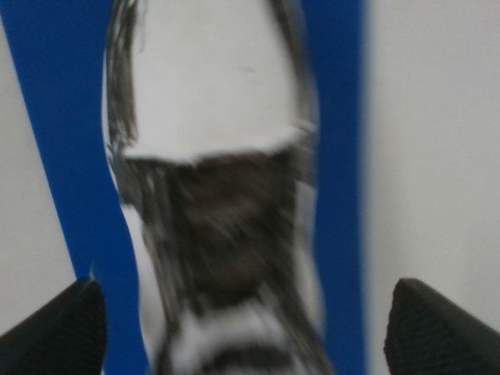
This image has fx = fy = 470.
Operator: Up-down offset from the TCP line to the shoe @ (214, 95), per the wrist camera?
Robot: Estimate: 5 cm up.
Operator: Distance of the shoe @ (214, 95) from the lens?
Robot: About 12 cm.
